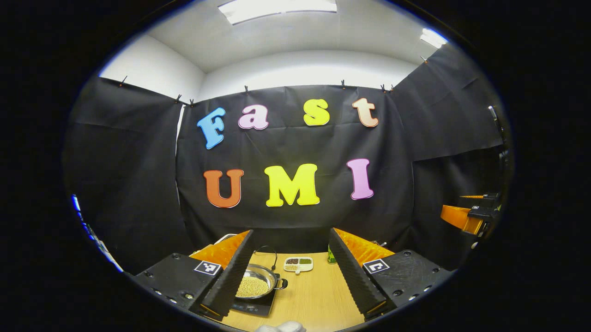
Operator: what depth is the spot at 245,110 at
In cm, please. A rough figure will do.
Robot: The range from the camera to the spot at 245,110 is 103 cm.
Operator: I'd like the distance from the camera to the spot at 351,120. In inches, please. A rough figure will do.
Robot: In camera coordinates, the spot at 351,120 has a depth of 38 in.
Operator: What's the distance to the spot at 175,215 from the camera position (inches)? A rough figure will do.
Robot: From where the picture was taken, the spot at 175,215 is about 30 in away.
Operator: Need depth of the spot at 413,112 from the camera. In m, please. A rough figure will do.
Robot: The camera is separated from the spot at 413,112 by 0.70 m.
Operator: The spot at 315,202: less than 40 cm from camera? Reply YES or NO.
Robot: NO
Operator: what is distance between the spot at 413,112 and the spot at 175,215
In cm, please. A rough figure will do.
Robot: The distance of the spot at 413,112 from the spot at 175,215 is about 190 cm.
